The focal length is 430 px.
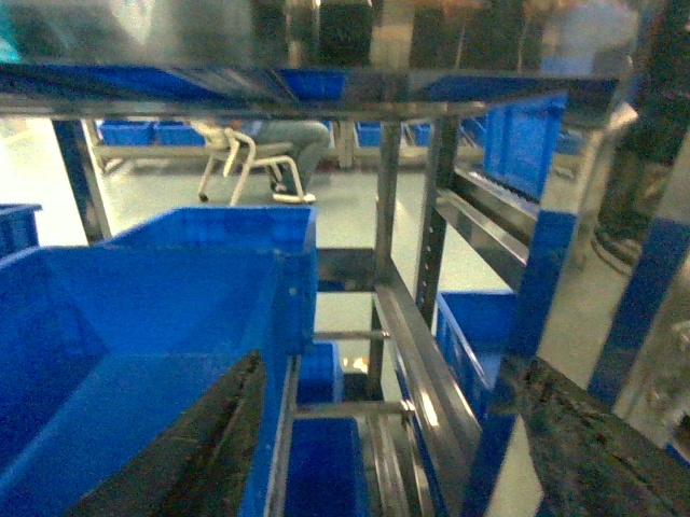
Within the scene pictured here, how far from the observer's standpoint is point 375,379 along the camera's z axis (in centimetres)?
117.5

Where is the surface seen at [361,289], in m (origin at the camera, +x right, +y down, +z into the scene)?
(0.025, 0.046, 1.000)

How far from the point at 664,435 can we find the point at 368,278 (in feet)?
2.388

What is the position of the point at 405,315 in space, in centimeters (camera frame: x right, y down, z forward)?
(9.8, 8.2, 77.3)

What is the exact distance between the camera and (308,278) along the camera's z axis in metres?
0.652

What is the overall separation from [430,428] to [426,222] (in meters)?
0.521

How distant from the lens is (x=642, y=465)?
70 millimetres

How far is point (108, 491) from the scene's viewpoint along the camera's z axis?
6.2 centimetres

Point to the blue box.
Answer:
[163,312]

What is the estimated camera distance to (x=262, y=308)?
417 millimetres

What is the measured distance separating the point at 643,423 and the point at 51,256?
2.160 feet

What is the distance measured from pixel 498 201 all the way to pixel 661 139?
0.522 meters

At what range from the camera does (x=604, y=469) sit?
7.0 cm

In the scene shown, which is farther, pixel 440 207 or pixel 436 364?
pixel 440 207

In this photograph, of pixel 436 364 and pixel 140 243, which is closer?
pixel 436 364

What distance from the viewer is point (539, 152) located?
754 millimetres

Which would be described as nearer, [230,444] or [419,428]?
[230,444]

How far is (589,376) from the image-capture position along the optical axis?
23.3 centimetres
